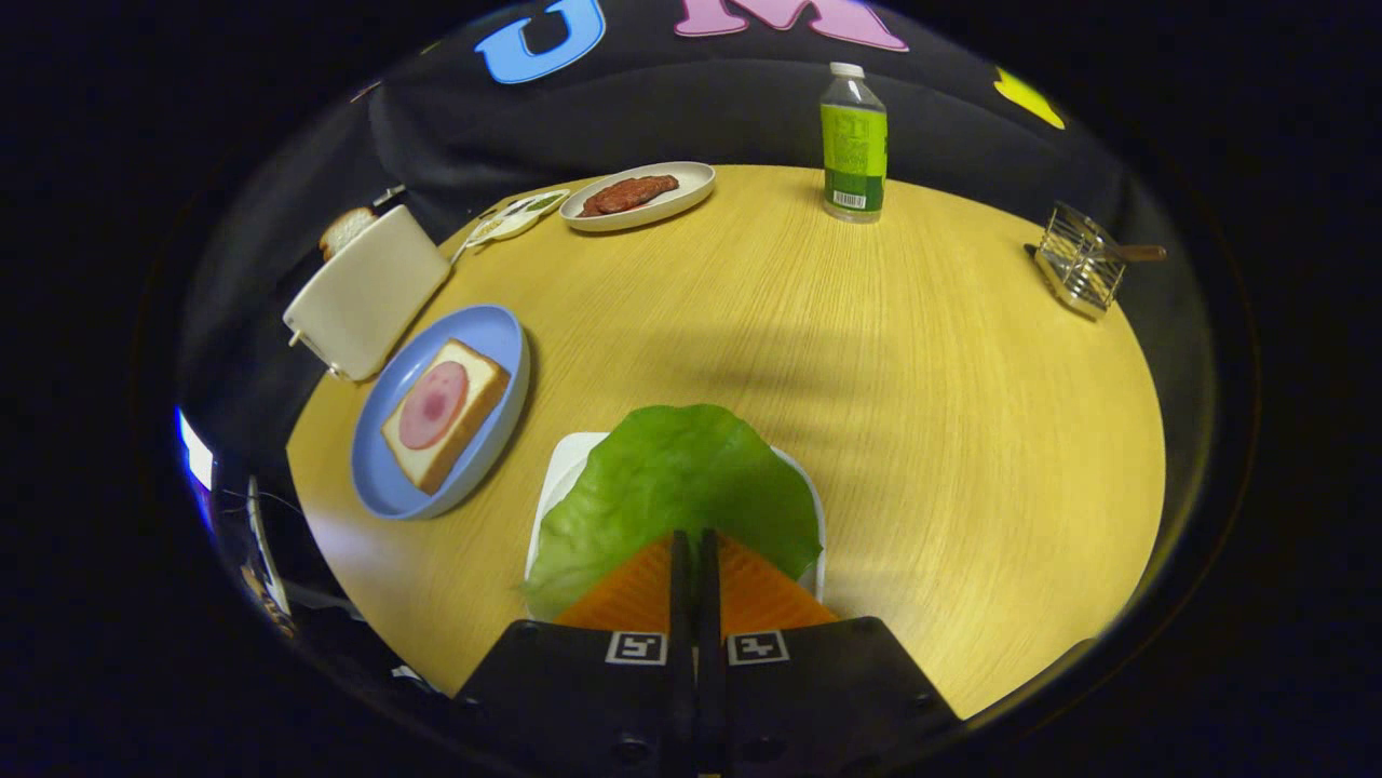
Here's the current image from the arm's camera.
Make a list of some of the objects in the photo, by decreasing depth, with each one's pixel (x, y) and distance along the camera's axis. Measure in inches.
1. white plate: [517, 223]; 16.2 in
2. white plate: [696, 179]; 14.9 in
3. cooked meat: [625, 195]; 13.8 in
4. pink ham slice: [431, 408]; 8.1 in
5. white plate: [568, 459]; 7.3 in
6. bread slice: [427, 469]; 7.1 in

